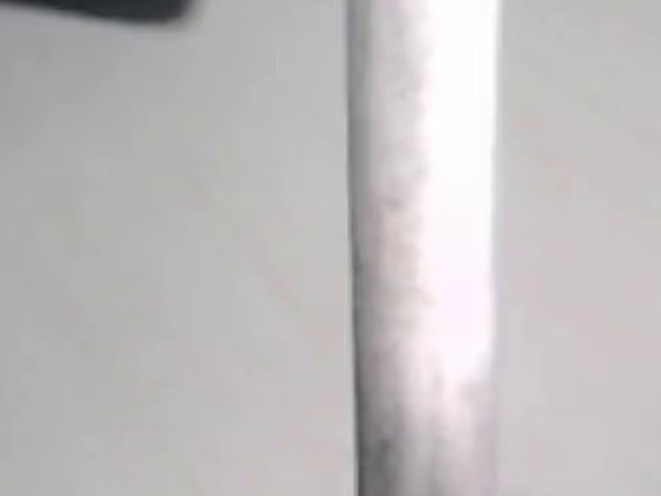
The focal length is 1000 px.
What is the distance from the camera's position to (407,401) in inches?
3.57

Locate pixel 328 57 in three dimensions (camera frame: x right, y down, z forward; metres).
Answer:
(-0.001, -0.105, 0.564)

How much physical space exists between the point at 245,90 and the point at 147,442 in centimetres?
21.9

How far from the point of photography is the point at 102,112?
57.5 cm

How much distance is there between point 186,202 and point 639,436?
25.5 centimetres

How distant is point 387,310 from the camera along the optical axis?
0.090 metres

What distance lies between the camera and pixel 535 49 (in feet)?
1.747

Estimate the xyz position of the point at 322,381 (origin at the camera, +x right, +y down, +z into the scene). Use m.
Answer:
(-0.003, 0.057, 0.423)

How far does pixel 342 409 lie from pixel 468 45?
33.7 centimetres

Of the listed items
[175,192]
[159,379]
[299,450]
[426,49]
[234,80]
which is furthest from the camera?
[234,80]

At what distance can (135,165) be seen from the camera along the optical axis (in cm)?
53.9

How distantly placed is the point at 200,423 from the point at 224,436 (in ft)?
0.045

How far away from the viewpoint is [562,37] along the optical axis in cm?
53.4

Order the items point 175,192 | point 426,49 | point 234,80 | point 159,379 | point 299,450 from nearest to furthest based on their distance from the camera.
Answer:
point 426,49
point 299,450
point 159,379
point 175,192
point 234,80

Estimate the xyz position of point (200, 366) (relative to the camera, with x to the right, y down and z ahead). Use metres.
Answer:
(-0.057, 0.052, 0.442)

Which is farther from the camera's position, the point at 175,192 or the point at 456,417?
the point at 175,192

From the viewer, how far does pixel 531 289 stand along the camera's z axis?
43.0 centimetres

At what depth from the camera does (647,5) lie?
0.537 m

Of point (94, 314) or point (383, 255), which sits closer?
point (383, 255)

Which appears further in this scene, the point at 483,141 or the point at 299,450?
the point at 299,450

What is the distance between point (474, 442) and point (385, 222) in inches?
0.88

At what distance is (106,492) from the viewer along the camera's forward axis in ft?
1.348
